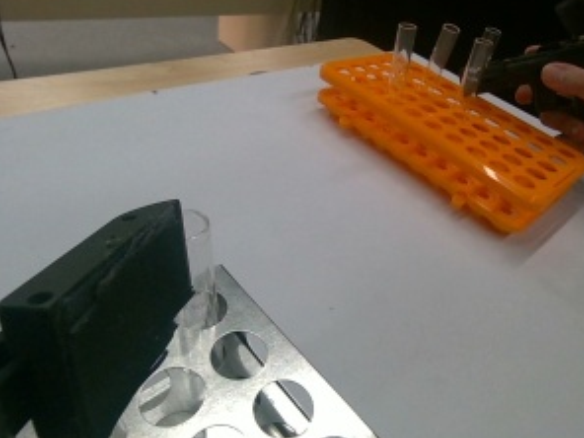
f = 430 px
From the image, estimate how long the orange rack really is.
23.9 cm.

